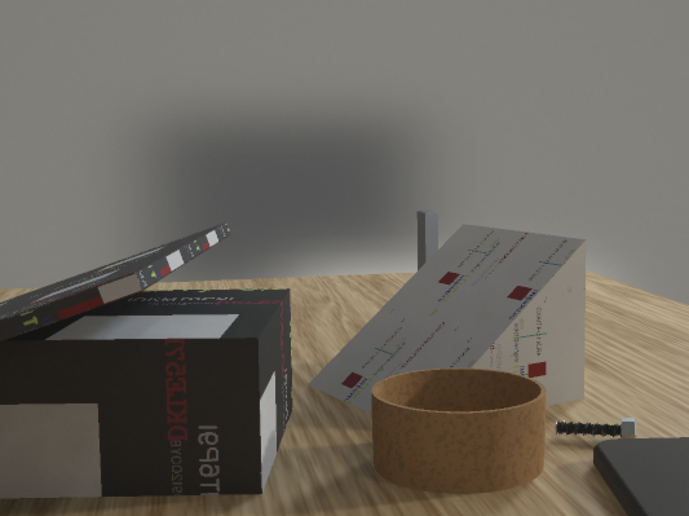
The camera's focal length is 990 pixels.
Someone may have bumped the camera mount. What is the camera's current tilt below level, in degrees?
7
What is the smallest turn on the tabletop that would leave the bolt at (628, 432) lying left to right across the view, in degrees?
16
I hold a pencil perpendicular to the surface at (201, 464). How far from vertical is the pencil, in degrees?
90
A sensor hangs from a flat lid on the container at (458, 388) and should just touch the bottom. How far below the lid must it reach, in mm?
22
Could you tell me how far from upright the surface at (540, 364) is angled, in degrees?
0
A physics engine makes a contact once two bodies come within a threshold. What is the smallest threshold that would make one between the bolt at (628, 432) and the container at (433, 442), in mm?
16
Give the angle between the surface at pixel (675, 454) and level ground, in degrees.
0
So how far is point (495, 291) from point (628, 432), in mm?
99
